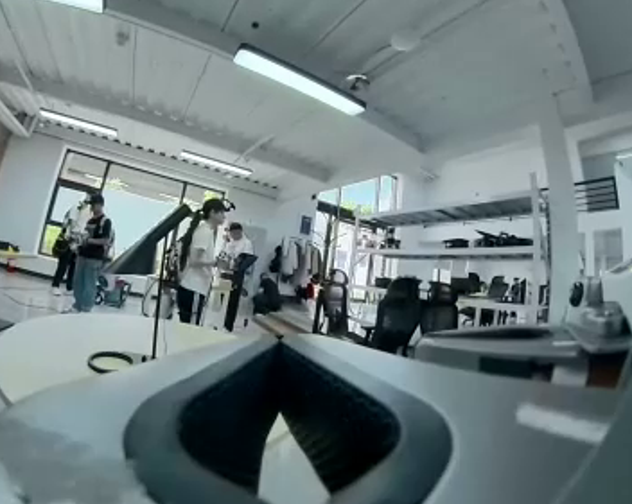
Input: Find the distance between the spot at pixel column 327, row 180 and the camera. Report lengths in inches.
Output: Around 164 inches.
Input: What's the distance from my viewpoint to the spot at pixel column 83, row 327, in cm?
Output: Around 76 centimetres.
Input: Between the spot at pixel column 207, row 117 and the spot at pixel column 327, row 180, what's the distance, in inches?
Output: Around 82 inches.
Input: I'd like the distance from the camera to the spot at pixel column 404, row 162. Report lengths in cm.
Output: Around 318 centimetres.
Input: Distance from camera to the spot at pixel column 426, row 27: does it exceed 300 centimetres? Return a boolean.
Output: False
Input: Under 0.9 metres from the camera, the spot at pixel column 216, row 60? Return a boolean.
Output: False
